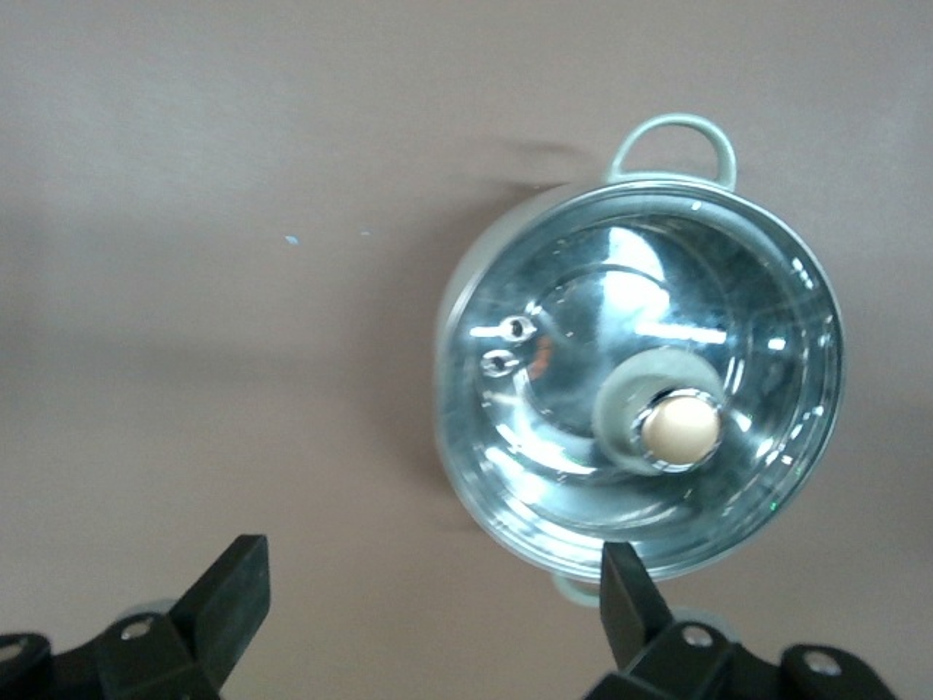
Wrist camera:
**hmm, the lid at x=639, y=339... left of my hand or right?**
Right

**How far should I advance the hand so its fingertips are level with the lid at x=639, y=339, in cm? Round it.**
25 centimeters

